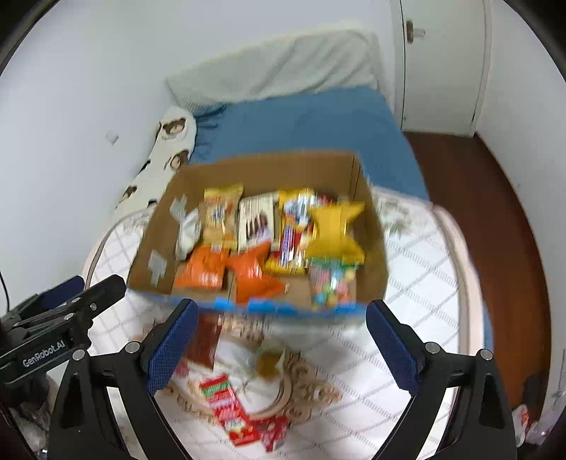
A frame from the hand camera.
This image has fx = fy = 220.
Query: how far past the surface at (315, 247) is the surface at (264, 67), depth-wise
1) 18 cm
2) 39 cm
3) 84 cm
4) 183 cm
Result: 3)
Query: Quick one: depth of the surface at (390, 132)?
1) 52 cm
2) 89 cm
3) 30 cm
Result: 2)
Query: What's the spatial distance between the surface at (242, 308) and the surface at (395, 129)?
1) 64 cm
2) 111 cm
3) 37 cm
Result: 2)
Query: hey which is further back, the surface at (242, 308) or the surface at (165, 128)
1) the surface at (242, 308)
2) the surface at (165, 128)
Result: 2)
